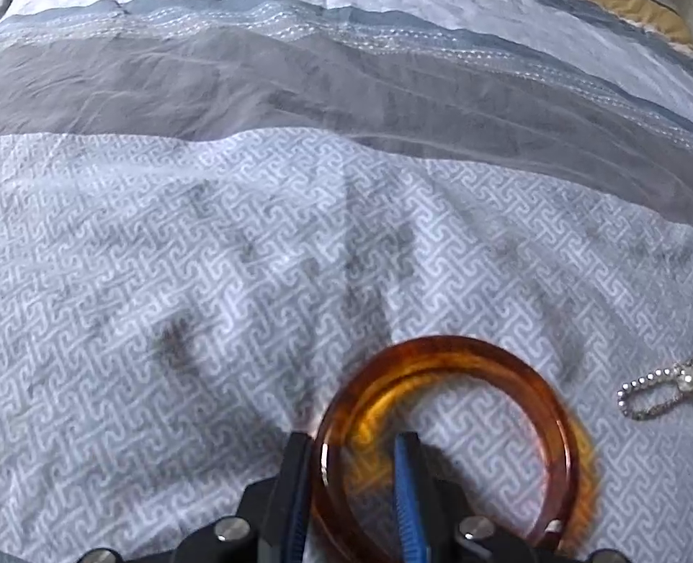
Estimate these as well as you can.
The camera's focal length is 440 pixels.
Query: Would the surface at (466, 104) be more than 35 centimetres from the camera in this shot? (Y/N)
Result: N
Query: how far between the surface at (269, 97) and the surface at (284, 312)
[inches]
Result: Somewhere around 5.3 inches.
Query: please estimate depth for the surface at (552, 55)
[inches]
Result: Approximately 14.4 inches.
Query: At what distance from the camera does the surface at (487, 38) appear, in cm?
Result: Roughly 34.8 centimetres.
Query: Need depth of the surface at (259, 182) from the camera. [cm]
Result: 16.5 centimetres from the camera.
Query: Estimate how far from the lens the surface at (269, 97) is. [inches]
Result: 8.3 inches from the camera.
